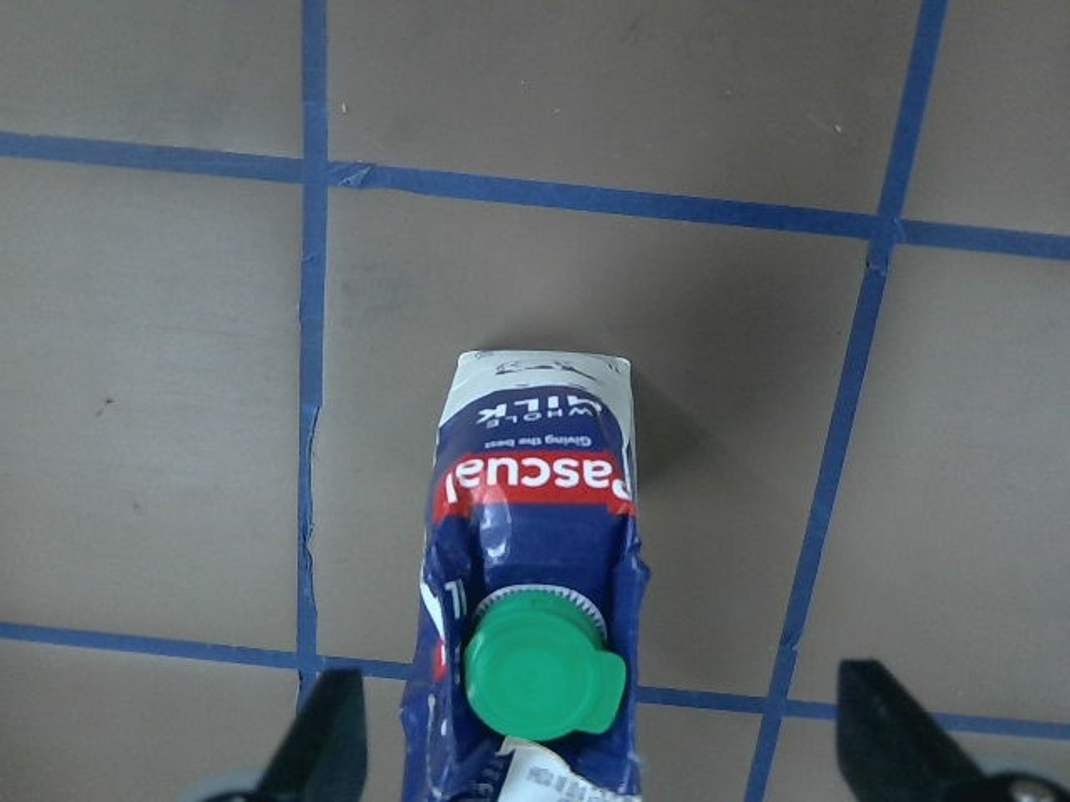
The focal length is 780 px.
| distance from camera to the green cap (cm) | 16.6 |
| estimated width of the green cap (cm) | 3.4 |
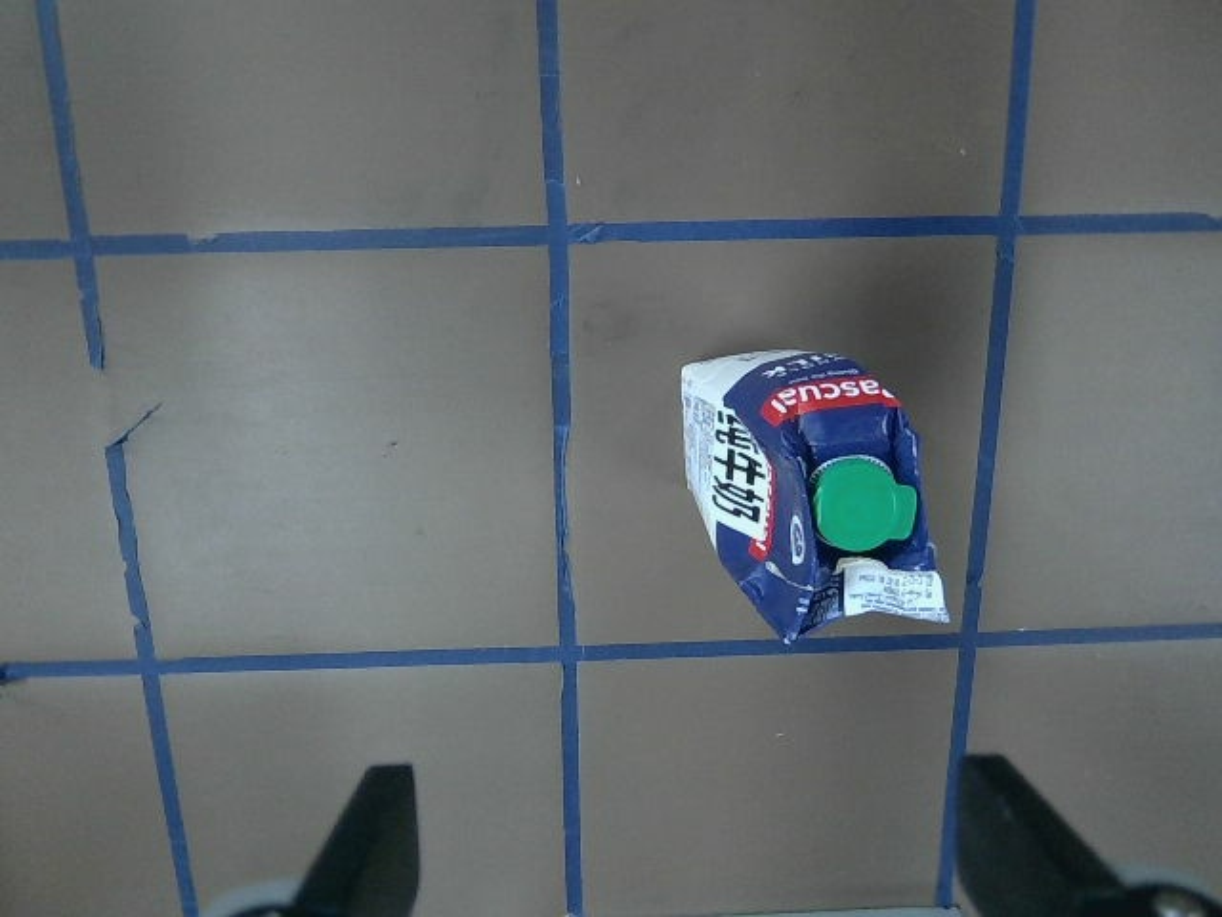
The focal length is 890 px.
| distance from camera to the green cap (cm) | 30.3 |
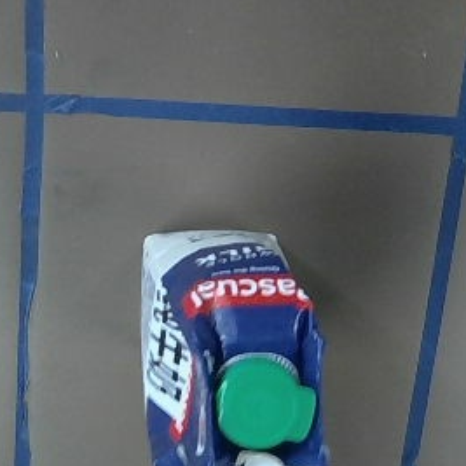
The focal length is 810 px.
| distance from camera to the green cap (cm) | 28.5 |
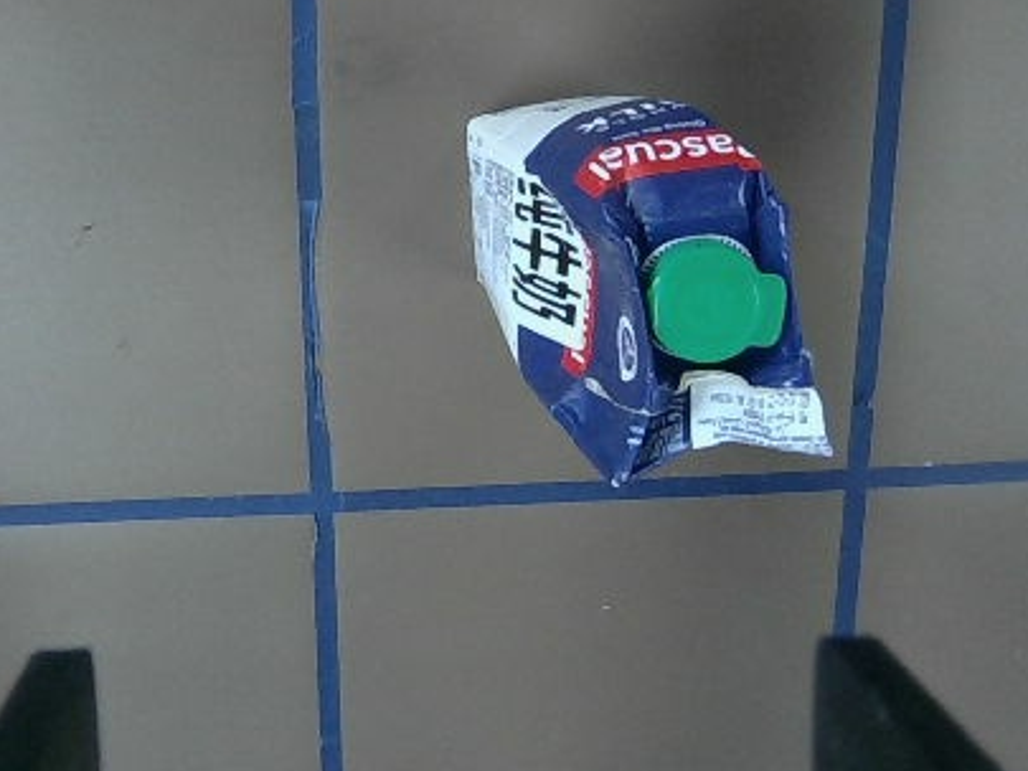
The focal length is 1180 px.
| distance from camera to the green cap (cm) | 30.2 |
